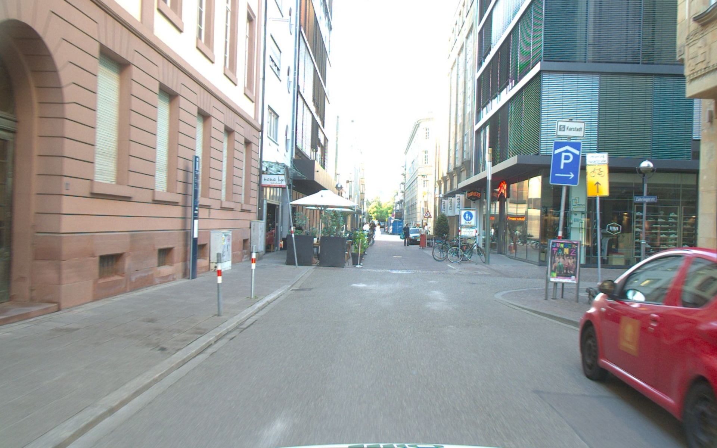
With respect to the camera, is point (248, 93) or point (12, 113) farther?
point (248, 93)

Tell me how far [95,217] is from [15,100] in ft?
6.79

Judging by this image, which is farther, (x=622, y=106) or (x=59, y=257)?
(x=622, y=106)

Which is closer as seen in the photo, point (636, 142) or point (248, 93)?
point (248, 93)

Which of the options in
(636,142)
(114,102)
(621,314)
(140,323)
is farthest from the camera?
(636,142)

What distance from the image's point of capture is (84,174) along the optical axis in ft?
30.9

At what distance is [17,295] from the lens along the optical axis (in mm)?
8746

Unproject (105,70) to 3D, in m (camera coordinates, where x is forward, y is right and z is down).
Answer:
(10.51, -4.52, -2.49)

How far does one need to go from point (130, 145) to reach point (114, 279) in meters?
2.36

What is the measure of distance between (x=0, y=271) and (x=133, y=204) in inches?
124

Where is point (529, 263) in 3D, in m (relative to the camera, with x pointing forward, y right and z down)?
(25.69, 7.04, 1.76)

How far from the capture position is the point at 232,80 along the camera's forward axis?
60.7 ft

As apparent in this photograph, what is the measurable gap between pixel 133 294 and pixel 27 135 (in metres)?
3.43

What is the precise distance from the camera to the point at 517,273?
69.0 ft

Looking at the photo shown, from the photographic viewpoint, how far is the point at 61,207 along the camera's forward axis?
885 cm

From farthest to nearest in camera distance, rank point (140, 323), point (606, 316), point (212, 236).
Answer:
point (212, 236) → point (140, 323) → point (606, 316)

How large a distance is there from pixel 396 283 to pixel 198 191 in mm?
5503

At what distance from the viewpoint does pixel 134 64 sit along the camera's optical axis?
11172 mm

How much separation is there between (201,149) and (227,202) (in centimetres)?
235

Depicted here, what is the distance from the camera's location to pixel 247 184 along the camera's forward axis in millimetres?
21982

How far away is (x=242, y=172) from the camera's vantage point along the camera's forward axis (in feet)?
66.6

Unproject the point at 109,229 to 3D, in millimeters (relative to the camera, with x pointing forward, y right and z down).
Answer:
(10384, -4388, 145)

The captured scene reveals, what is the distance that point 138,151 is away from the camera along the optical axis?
11492mm
